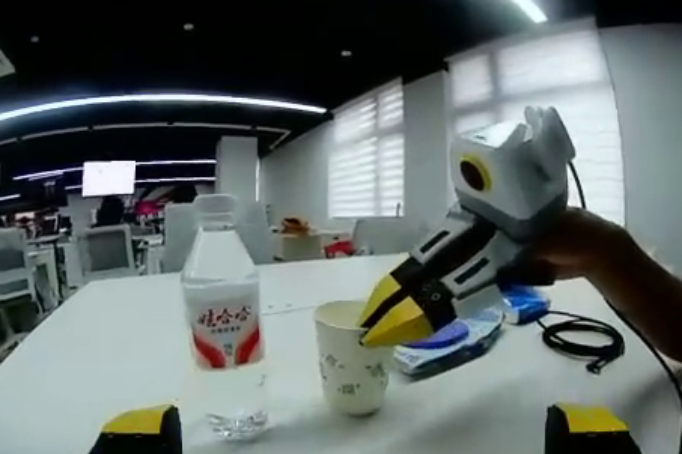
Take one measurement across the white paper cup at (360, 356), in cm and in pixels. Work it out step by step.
Real size ≈ 5.5 cm
Edges: (320, 361), (392, 353)
Apparent size = √((392 − 320)² + (361 − 353)²) = 72 px
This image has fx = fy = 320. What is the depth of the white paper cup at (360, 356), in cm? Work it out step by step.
Depth = focal length × real size ÷ apparent size = 320 × 5.5 ÷ 72 = 24.4 cm
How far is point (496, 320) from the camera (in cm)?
42.3
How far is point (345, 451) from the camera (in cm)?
19.6
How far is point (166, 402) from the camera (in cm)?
22.7
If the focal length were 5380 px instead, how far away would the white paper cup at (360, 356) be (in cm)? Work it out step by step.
Depth = focal length × real size ÷ apparent size = 5380 × 5.5 ÷ 72 = 411.0 cm
